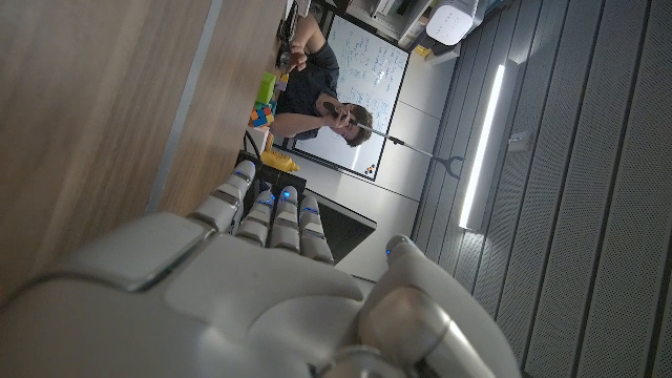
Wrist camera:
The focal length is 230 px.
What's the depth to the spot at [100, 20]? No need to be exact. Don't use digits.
eleven centimetres
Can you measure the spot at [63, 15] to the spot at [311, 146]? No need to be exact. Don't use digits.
one hundred ninety-six centimetres
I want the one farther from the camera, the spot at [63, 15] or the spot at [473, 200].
the spot at [473, 200]
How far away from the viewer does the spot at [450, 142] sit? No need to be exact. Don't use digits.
two hundred thirty centimetres
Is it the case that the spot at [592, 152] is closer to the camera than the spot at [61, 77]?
no
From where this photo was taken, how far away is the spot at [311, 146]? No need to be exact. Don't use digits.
two hundred two centimetres
